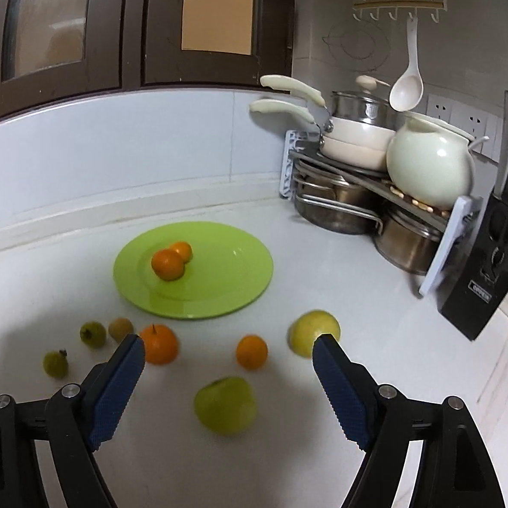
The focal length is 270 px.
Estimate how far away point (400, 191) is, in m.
0.341
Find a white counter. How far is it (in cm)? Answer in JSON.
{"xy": [375, 311], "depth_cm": 31.5}
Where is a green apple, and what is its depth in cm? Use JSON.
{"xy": [225, 403], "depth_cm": 17.5}
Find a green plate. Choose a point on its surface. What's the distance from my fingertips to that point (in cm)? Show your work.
Where the fingertips would meet: pixel (230, 336), depth ≈ 12.9 cm
Green plate: pixel (247, 268), depth ≈ 36.5 cm
Forward = object depth − fingertip depth = 36.5 − 12.9 = 23.6 cm
Right of the fingertips ≈ 2.5 cm
Down from the fingertips ≈ -2.9 cm
Straight-line distance = √(forward² + right² + down²) = √(23.6² + 2.5² + (-2.9)²) = 23.9 cm
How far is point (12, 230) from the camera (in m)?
0.396
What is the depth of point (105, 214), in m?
0.475
